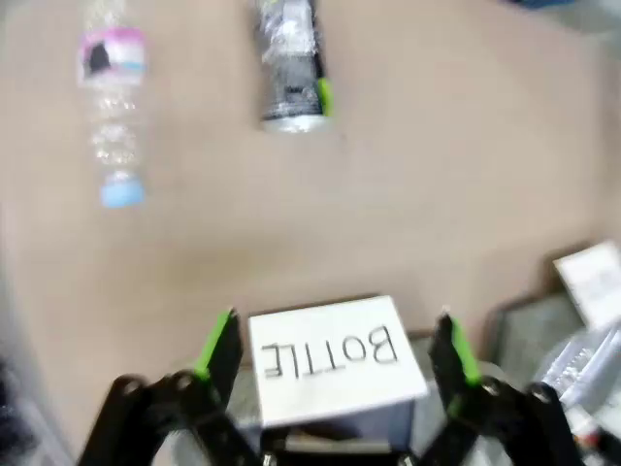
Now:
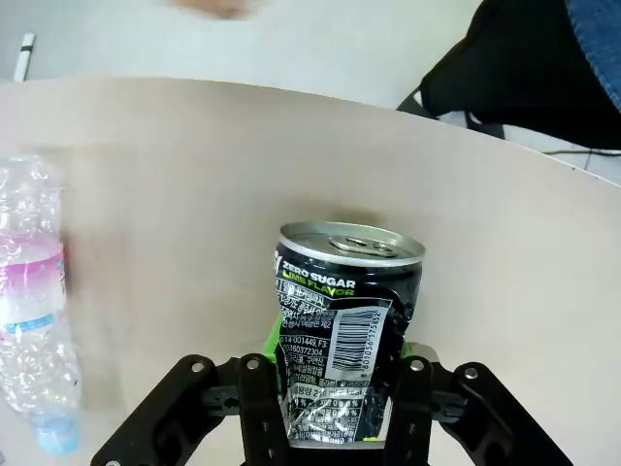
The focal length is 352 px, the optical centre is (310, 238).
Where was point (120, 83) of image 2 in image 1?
out of view
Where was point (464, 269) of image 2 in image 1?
[373, 22]
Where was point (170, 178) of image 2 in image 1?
out of view
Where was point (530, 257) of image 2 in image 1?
[406, 16]
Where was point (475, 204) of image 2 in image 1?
out of view
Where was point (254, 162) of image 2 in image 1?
out of view
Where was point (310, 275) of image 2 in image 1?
out of view
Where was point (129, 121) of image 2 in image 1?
out of view
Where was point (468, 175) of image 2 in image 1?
out of view
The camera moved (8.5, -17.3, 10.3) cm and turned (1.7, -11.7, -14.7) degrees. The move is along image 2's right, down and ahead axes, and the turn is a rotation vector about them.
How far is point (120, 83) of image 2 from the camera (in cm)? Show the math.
Match in image 1: out of view, so can't triangulate
Estimated depth ≈ 13.7 cm
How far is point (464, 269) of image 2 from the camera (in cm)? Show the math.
Match in image 1: (373, 22)
Lens distortion: too large to triangulate
Estimated depth ≈ 15.1 cm
